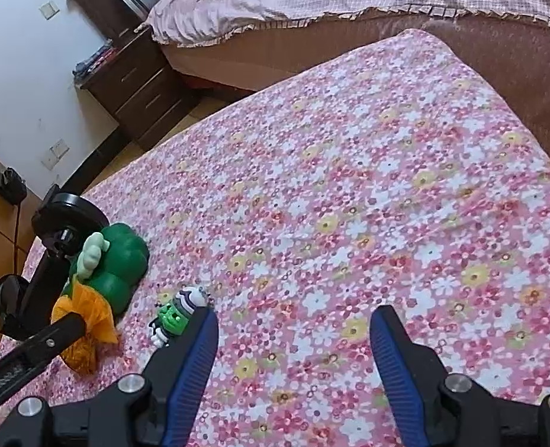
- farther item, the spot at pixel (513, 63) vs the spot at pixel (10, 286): The spot at pixel (513, 63).
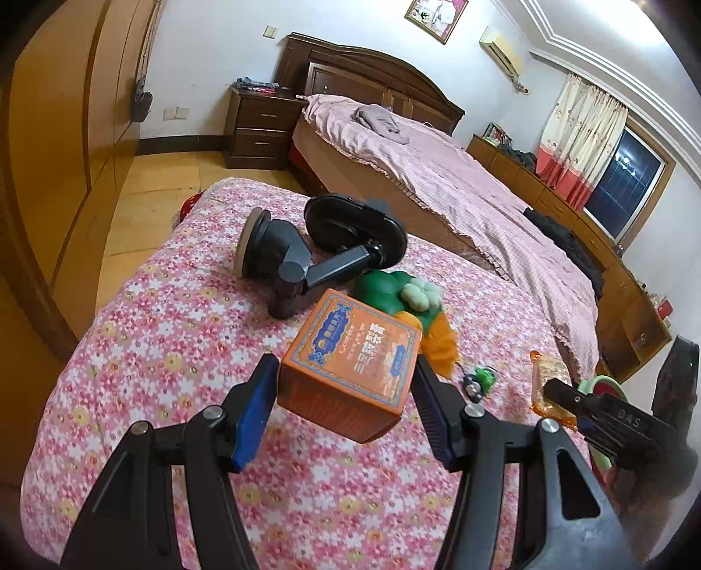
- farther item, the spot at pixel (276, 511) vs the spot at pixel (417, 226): The spot at pixel (417, 226).
